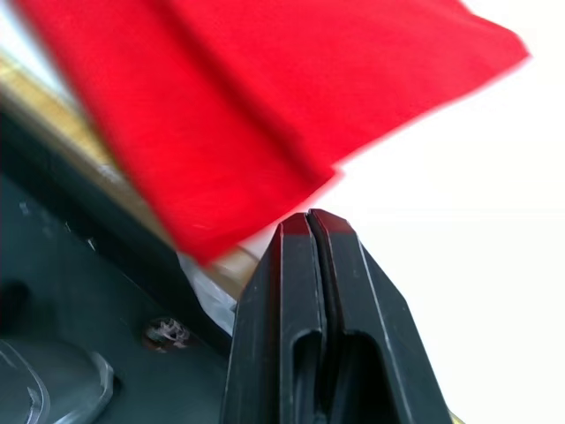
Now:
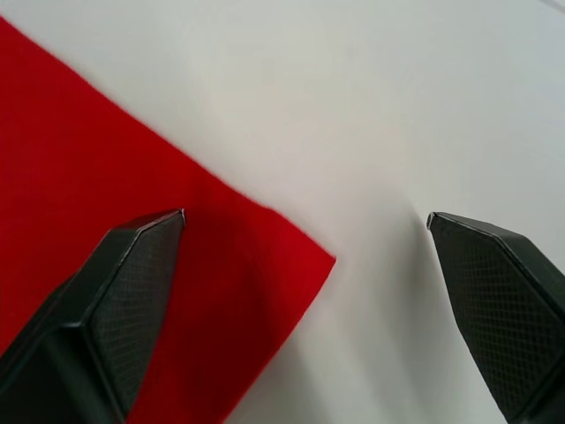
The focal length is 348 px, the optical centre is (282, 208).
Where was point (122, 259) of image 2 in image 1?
on the gripper
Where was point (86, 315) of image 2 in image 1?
on the gripper
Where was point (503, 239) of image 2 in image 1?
on the gripper
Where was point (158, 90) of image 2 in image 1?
out of view
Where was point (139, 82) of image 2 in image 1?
out of view
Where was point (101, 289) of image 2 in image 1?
on the gripper
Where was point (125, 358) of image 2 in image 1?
on the gripper
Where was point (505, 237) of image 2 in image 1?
on the gripper
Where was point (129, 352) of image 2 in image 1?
on the gripper
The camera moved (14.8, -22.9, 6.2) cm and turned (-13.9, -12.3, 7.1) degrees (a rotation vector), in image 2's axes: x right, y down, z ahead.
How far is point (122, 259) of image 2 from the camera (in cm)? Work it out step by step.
Same point in image 1: it moves with the camera, so can't triangulate
Estimated depth ≈ 6.2 cm
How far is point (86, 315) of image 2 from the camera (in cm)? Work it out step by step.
Same point in image 1: it moves with the camera, so can't triangulate
Estimated depth ≈ 5.3 cm
